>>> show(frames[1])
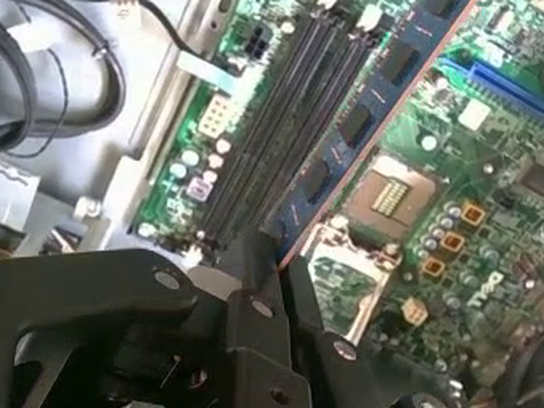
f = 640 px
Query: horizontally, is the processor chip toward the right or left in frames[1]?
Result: Right.
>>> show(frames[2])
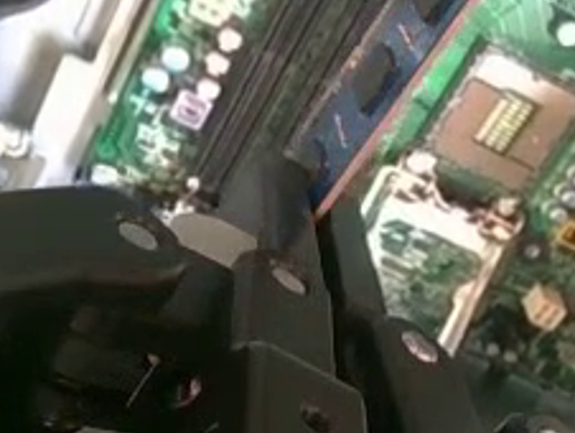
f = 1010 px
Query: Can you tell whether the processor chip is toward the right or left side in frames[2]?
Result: Right.
